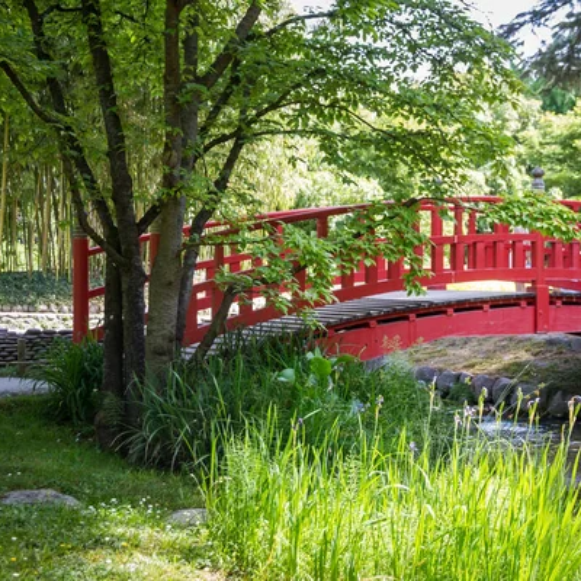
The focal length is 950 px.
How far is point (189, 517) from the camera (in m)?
4.441
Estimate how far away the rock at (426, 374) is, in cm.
1315.6
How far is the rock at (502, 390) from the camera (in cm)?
1203.9
